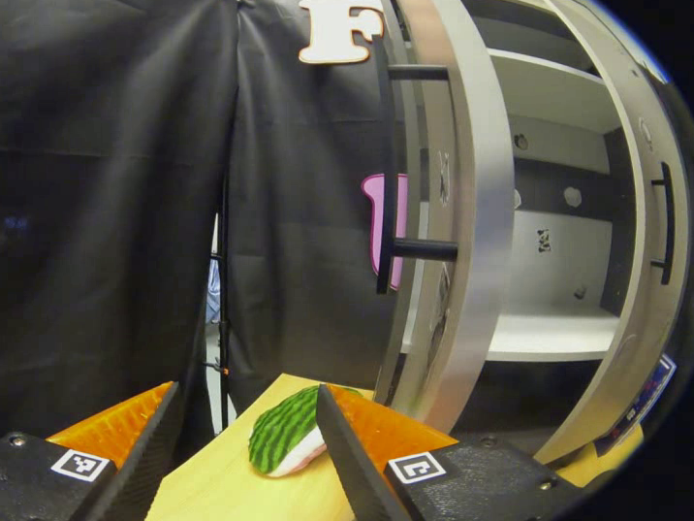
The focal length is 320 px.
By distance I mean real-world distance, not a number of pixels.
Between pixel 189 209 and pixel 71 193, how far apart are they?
0.259 metres

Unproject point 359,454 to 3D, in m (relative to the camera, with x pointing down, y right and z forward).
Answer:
(0.070, 0.009, 0.082)

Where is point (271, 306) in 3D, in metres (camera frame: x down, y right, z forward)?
(0.133, -0.187, 0.763)

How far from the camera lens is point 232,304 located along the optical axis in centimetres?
72.5

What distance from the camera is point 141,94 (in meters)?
0.403

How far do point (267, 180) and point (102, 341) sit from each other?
21.58 inches

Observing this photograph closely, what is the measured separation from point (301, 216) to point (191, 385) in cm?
56.9

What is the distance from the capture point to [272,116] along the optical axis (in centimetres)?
69.2

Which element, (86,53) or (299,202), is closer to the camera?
(86,53)

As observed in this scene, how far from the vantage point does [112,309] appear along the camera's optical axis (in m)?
0.412

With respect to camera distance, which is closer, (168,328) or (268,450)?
(268,450)

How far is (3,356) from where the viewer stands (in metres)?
0.213

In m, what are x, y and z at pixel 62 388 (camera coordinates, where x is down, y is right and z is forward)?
(0.255, -0.441, 0.306)

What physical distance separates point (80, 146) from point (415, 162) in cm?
49.4

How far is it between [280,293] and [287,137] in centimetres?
44.6

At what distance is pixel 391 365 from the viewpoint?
14.93 inches

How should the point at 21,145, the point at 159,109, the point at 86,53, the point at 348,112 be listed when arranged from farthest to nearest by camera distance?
the point at 348,112, the point at 159,109, the point at 86,53, the point at 21,145

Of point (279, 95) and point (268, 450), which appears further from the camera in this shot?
point (279, 95)

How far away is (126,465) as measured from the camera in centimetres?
5.3

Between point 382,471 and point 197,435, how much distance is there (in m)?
0.954

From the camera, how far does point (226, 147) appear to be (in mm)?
635

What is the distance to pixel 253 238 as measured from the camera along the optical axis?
2.332 ft

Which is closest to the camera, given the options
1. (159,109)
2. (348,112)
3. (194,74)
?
(159,109)
